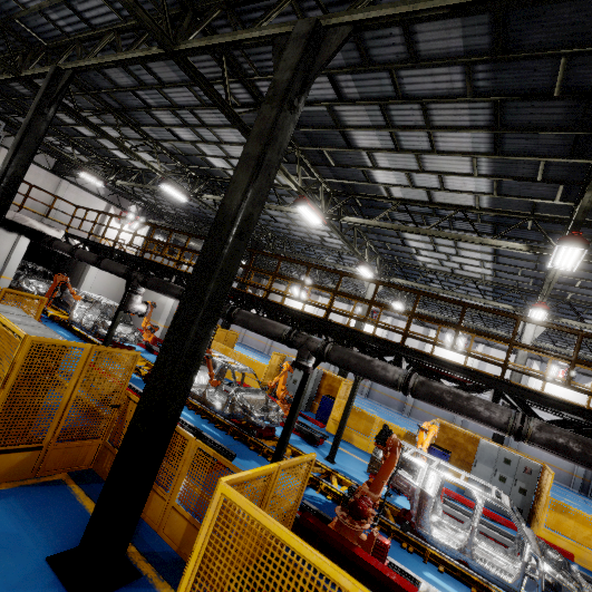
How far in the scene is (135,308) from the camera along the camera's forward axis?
40.4 feet

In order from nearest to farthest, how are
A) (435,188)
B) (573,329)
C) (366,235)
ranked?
(573,329)
(435,188)
(366,235)

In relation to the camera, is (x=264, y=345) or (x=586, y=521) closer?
(x=586, y=521)

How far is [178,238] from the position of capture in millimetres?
27452

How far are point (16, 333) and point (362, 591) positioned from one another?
5920mm

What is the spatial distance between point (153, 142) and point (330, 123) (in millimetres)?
9259

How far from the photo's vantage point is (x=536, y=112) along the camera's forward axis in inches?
264

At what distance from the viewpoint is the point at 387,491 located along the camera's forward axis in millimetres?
6974

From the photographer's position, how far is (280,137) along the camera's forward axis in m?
5.02

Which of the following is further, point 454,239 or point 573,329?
point 454,239

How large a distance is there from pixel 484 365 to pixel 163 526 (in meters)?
30.0

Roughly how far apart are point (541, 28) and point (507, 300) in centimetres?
1652

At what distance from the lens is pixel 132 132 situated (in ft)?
50.1

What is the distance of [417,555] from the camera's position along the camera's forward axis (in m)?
8.07

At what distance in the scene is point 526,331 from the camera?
52.1 ft

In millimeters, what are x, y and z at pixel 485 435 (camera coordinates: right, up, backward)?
(14990, -10969, -28592)

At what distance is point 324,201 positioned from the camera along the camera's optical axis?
13576 millimetres

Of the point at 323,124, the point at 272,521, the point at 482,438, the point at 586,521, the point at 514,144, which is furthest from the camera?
the point at 482,438

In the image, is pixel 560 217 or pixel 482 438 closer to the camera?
pixel 560 217

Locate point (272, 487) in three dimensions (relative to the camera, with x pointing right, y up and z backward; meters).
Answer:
(-0.26, -2.10, -3.99)

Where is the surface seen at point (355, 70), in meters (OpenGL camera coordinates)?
(1.22, 4.68, -7.23)

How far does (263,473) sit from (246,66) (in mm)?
8761

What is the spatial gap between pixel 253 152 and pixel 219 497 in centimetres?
415
